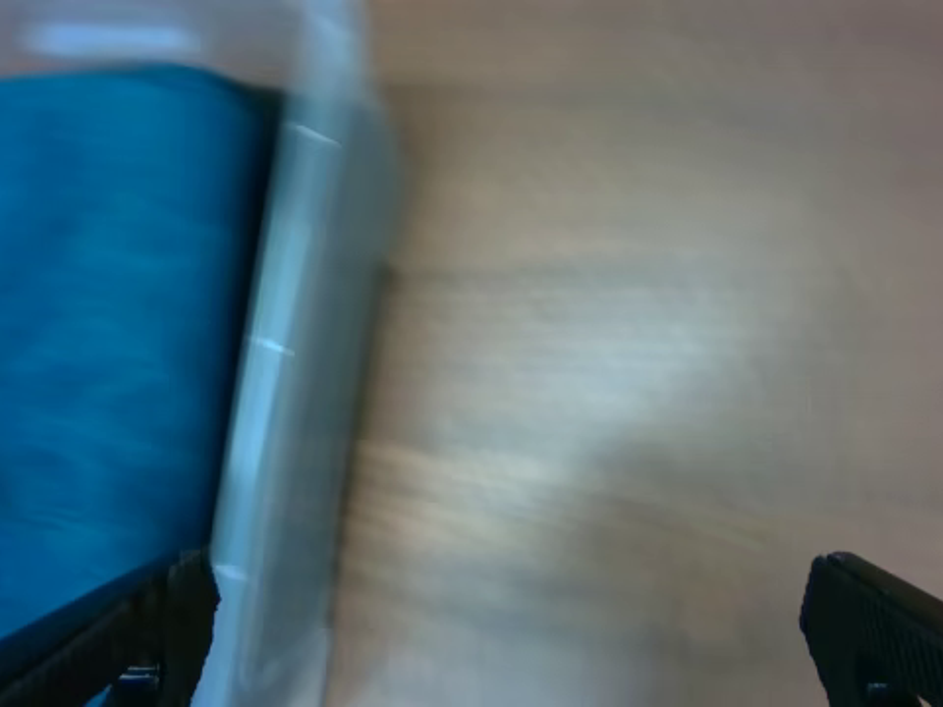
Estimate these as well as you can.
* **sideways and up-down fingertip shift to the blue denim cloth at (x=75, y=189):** 17.0 centimeters to the left and 2.6 centimeters up.
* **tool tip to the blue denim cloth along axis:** 17.6 centimeters.
